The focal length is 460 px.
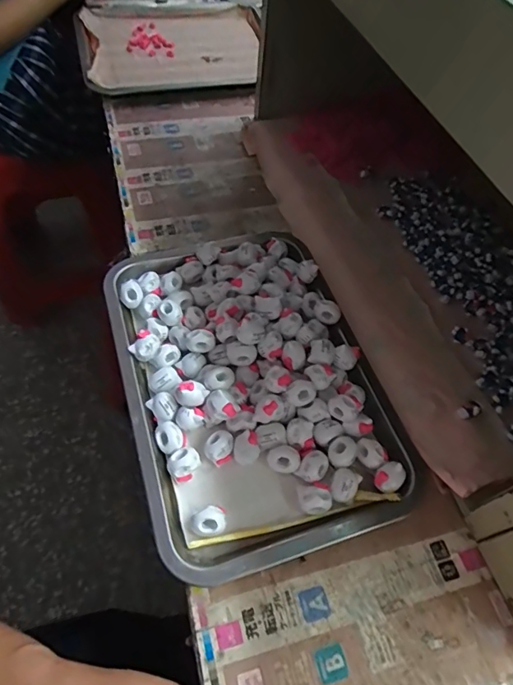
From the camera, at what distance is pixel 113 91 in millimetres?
701

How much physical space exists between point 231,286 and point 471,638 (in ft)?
1.090

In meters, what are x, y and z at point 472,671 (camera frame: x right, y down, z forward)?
(0.146, 0.222, 0.313)

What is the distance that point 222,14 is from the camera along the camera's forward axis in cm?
86.4

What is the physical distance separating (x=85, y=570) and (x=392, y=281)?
2.822 feet

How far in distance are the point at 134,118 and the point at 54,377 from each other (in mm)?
762

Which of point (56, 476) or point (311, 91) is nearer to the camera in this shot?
point (311, 91)

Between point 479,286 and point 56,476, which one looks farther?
point 56,476

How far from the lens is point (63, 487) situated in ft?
3.424

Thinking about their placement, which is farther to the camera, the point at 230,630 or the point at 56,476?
the point at 56,476

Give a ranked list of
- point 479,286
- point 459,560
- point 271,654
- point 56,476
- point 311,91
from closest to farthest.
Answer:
point 271,654 → point 459,560 → point 479,286 → point 311,91 → point 56,476

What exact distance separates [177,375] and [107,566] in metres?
0.739

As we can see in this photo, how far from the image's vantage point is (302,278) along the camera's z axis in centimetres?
45.8

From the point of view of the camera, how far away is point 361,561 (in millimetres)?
345

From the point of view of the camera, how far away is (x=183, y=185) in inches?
23.12

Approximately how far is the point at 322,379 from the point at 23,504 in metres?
0.911

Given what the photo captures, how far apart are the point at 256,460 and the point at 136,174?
0.413 m

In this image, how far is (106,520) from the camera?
1012 mm

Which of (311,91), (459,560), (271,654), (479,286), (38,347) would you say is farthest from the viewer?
(38,347)

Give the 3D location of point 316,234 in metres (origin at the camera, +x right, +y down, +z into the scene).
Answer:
(0.069, -0.124, 0.534)

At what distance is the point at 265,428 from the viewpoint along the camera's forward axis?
1.233 feet

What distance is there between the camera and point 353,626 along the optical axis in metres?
0.322

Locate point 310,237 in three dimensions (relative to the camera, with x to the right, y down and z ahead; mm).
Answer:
(61, -120, 529)
